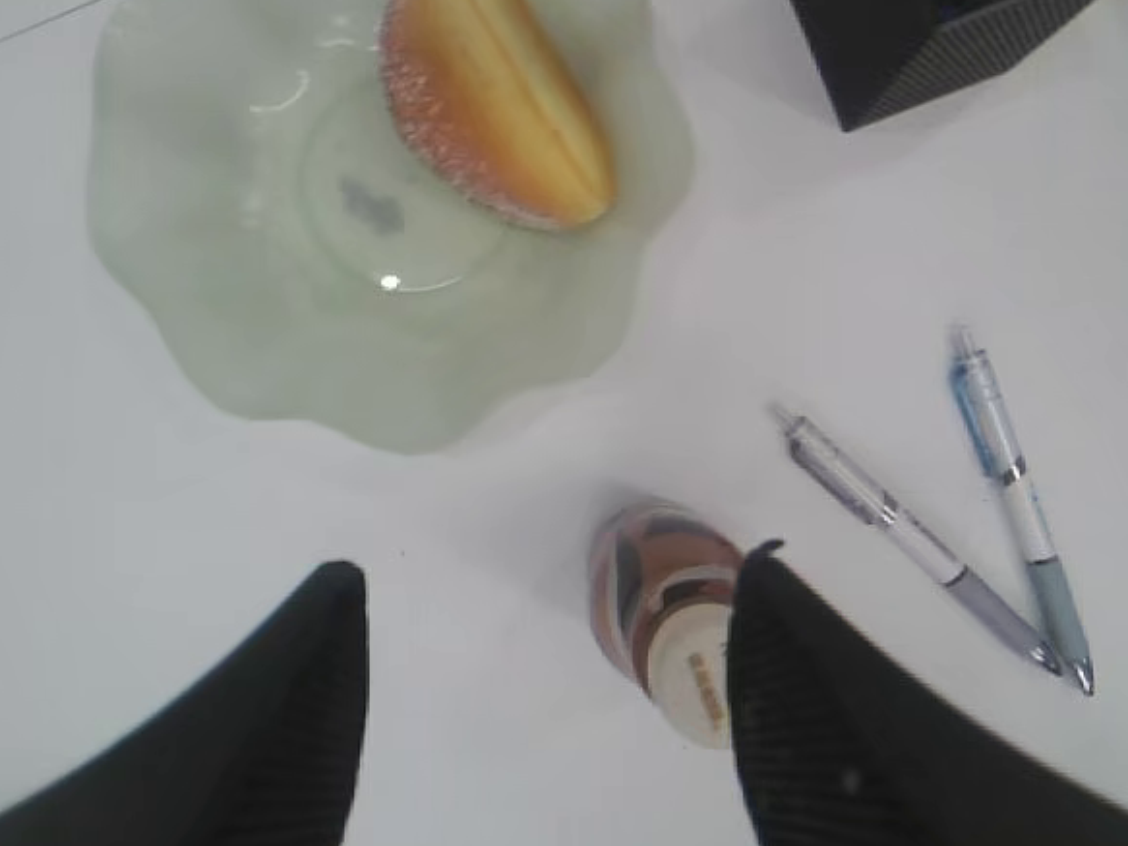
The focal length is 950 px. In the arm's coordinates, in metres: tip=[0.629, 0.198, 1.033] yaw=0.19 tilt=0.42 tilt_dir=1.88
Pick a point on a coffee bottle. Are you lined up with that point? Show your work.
Coffee bottle: at (674, 622)
Where the gripper would land: (570, 487)
Gap right in the picture ≈ 0.027 m
Gap up in the picture ≈ -0.022 m
Picture right, in the arm's axes = (cos(yaw), sin(yaw)) = (cos(0.19), sin(0.19)) = (0.982, 0.189)
Picture up, in the arm's axes = (-sin(yaw), cos(yaw)) = (-0.189, 0.982)
Move = gap right × picture right + gap up × picture up = 0.027 × (0.982, 0.189) + (-0.022) × (-0.189, 0.982) = (0.031, -0.017) m
New position = tip + move = (0.629, 0.198) + (0.031, -0.017) = (0.660, 0.181) m
Distance to move = √(0.031² + (-0.017)²) = 0.035 m
Lined up (within 0.02 m)? 0.035 ≥ 0.02, so no
